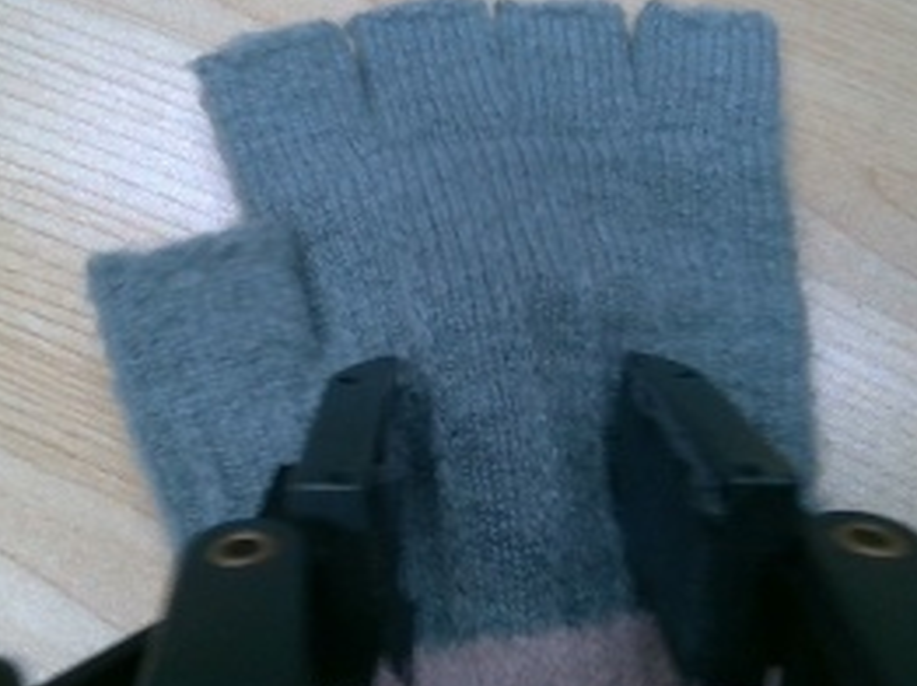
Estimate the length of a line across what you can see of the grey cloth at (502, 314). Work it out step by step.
Real size ≈ 10.4 cm
Endpoints: (109, 353), (795, 285)
Size in pixels = √((795 - 109)² + (353 - 285)²) = 689 px
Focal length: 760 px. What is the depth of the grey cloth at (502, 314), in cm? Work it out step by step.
Distance from the camera = focal length · real size / size in pixels = 760 · 10.4 / 689 = 11.5 cm
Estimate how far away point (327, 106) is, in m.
0.11
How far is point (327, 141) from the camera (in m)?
0.11
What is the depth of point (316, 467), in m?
0.07
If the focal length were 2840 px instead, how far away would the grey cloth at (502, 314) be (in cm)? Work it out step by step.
Distance from the camera = focal length · real size / size in pixels = 2840 · 10.4 / 689 = 42.9 cm
